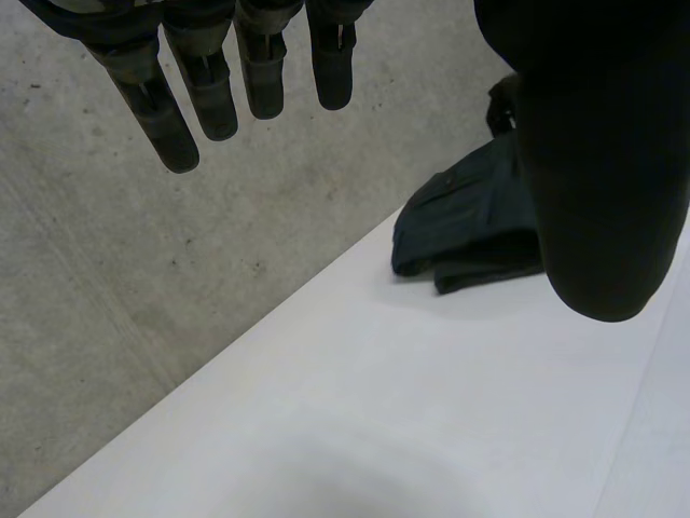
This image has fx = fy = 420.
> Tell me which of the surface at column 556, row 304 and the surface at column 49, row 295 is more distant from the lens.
surface at column 49, row 295
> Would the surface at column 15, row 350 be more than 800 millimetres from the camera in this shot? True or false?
False
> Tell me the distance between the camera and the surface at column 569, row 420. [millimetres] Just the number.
256
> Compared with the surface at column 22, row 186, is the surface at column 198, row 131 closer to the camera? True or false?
False
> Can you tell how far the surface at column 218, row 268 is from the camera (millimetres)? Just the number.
658
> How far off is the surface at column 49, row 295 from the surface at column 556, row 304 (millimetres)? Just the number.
569
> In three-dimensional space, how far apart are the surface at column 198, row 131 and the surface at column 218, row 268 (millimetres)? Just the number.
212
